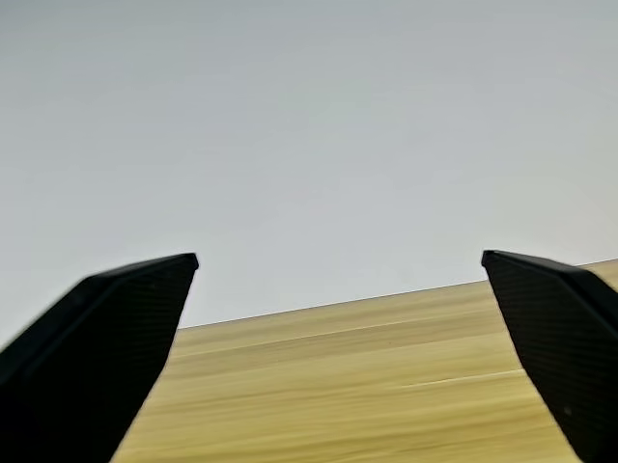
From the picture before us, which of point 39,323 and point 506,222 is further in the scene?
point 506,222

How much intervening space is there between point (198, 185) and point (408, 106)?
0.51 meters

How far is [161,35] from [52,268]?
1.848ft

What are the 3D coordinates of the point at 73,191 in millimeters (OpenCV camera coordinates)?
(-520, -119, 628)

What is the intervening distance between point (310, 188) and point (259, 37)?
13.56 inches

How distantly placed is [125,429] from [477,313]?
592 mm

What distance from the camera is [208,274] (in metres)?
0.67

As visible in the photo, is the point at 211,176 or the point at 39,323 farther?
the point at 211,176

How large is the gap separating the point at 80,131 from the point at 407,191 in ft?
2.38

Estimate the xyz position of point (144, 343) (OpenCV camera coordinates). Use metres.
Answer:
(-0.038, 0.022, 0.065)

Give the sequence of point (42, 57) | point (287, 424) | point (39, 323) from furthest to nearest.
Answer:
1. point (42, 57)
2. point (287, 424)
3. point (39, 323)

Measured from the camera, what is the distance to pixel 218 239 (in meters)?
0.66

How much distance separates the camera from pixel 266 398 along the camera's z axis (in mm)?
390

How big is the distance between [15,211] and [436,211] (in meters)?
0.93

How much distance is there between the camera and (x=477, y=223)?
0.68 meters

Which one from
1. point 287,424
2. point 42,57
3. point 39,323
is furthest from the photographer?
point 42,57

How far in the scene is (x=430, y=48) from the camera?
0.65m

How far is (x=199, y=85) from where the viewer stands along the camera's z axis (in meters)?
0.64

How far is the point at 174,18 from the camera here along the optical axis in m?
0.62

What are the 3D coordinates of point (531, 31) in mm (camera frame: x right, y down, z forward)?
(472, -473, 631)

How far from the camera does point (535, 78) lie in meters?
0.64

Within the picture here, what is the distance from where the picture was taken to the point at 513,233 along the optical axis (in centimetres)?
67.7
